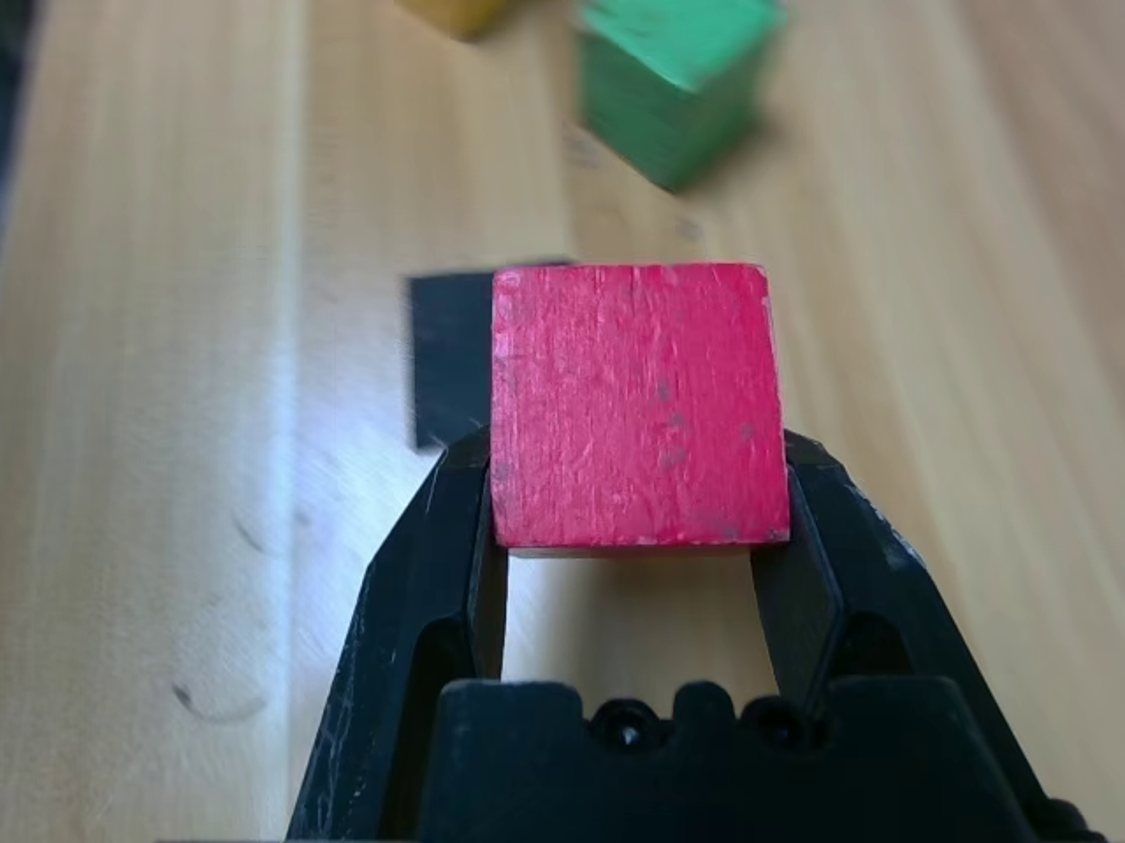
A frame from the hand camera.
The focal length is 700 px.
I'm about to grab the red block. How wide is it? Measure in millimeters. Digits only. 41
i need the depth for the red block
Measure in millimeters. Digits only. 96
